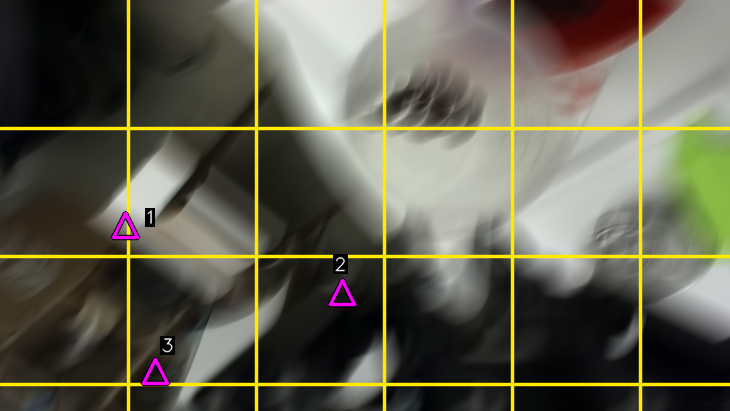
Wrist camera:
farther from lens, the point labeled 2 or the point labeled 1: The point labeled 1.
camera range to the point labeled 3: 159.6 cm.
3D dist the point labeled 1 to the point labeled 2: 125.7 cm.
